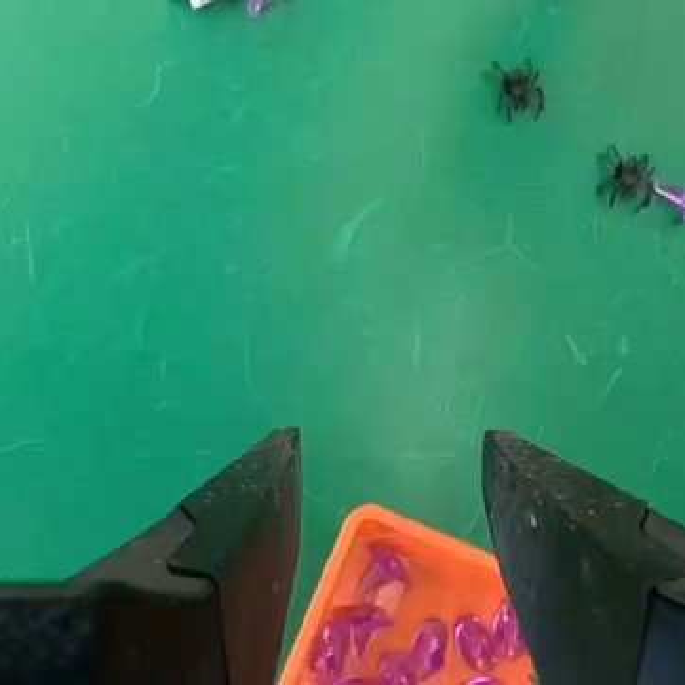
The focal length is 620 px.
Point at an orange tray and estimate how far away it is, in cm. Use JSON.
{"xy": [457, 588], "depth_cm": 25.7}
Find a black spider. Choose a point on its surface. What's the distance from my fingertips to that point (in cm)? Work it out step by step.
Where the fingertips would meet: at (395, 455), depth ≈ 11.0 cm
Black spider: at (630, 172), depth ≈ 29.7 cm
Forward = object depth - fingertip depth = 29.7 - 11.0 = 18.7 cm
Right of the fingertips ≈ 13.2 cm
Down from the fingertips ≈ -10.4 cm
Straight-line distance = √(forward² + right² + down²) = √(18.7² + 13.2² + (-10.4)²) = 25.1 cm
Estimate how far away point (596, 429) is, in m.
0.277
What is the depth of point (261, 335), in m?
0.267
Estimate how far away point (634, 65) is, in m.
0.305
